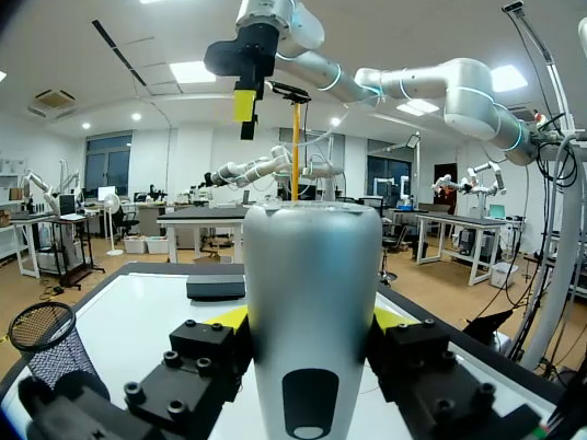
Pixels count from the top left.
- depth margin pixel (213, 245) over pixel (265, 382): 3.9 meters
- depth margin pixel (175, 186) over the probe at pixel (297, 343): 4.5 meters
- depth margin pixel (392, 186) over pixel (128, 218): 1.2 meters
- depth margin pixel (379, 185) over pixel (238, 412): 5.3 meters
